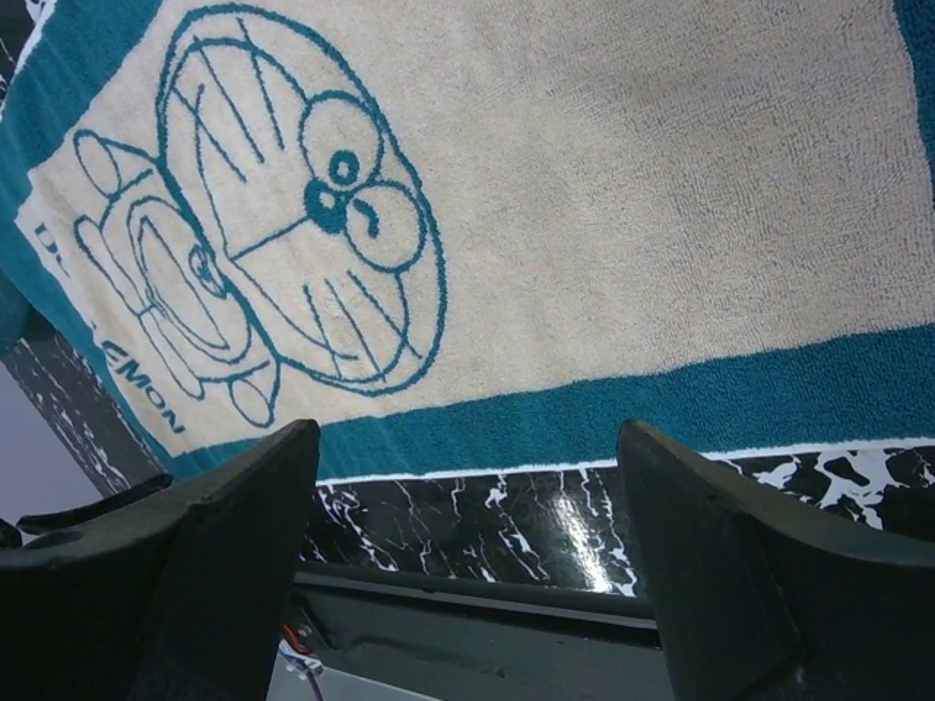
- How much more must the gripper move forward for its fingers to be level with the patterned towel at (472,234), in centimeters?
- Around 14 centimeters.
